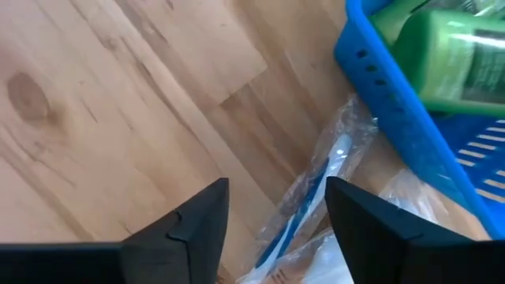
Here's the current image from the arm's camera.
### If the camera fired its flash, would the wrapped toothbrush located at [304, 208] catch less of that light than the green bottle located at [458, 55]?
yes

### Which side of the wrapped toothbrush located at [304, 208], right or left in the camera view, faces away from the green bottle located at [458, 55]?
left

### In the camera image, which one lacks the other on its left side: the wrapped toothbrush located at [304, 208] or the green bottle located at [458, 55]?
the wrapped toothbrush

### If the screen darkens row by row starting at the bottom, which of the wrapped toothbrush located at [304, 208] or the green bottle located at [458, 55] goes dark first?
the wrapped toothbrush

